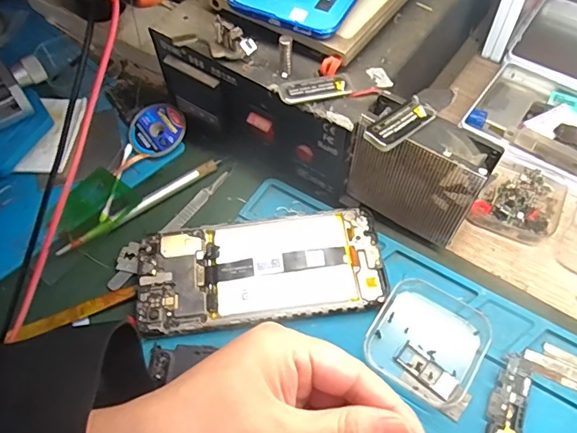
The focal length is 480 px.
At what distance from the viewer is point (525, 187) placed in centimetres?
34.2

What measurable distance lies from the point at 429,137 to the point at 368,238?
0.280 feet

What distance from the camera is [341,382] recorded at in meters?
0.217

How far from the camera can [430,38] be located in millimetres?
334

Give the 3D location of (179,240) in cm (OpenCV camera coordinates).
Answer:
(-7.5, 1.6, 33.0)

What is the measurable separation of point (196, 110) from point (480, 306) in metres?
0.242

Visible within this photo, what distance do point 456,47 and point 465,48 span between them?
0.064 feet

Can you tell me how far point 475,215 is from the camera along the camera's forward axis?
1.139ft

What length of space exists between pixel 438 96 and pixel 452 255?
0.363ft

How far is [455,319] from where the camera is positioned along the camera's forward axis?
302 mm

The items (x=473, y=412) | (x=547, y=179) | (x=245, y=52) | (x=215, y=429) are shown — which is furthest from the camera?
(x=547, y=179)

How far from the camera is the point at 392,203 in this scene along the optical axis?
1.055 ft

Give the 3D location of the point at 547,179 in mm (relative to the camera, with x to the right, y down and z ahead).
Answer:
(190, -27, 353)

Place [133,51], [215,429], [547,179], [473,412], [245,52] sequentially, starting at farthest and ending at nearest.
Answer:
[133,51] → [547,179] → [245,52] → [473,412] → [215,429]

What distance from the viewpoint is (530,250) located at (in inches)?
13.16

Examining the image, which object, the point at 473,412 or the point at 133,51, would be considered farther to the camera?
the point at 133,51

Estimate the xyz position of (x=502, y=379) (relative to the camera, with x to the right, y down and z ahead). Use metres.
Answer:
(0.125, 0.095, 0.281)

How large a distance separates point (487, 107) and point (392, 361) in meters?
0.234

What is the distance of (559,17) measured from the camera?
45.4 cm

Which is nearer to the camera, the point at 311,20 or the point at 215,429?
the point at 215,429

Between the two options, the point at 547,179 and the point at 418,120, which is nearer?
the point at 418,120

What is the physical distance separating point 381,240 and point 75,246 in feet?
0.696

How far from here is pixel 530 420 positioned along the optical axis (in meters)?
0.270
